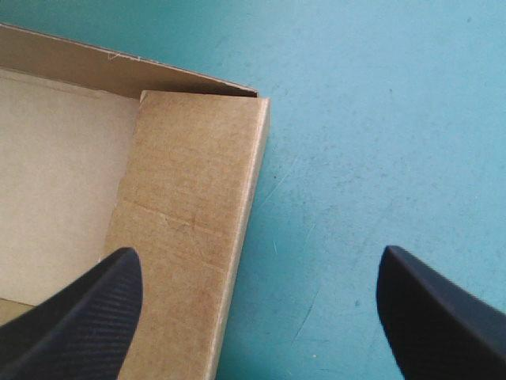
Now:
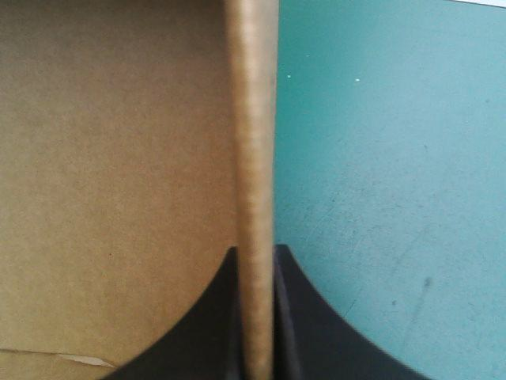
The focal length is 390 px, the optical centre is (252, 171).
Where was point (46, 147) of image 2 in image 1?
out of view
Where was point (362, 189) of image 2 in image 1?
[311, 157]
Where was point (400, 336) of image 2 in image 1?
[366, 340]
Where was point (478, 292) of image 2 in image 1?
[451, 277]
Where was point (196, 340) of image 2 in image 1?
on the gripper
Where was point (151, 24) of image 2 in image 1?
out of view
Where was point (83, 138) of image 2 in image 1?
out of view
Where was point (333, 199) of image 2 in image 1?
[275, 175]
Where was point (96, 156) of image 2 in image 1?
out of view
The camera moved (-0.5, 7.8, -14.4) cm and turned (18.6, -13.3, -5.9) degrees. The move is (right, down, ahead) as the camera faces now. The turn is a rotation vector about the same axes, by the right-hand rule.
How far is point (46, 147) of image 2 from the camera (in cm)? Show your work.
Same point in image 1: out of view, so can't triangulate
Depth by eye ≈ 16.3 cm
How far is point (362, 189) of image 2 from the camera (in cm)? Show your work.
Same point in image 1: (311, 157)
Lens distortion: small
Without the rotation = (311, 157) rotated by (-18.6, 13.3, 5.9) degrees = (409, 303)
Disparity in y = 303 − 189 = 114 px
Pixels from centre = 303 − 171 = 132 px
Depth = (focal length × move down − pixels from centre × move ahead) / disparity = (390 × 7.8 − 132 × (-14.4)) / 114 = (3042 − (-1900.8)) / 114 = 4942.8 / 114 = 43.4 cm
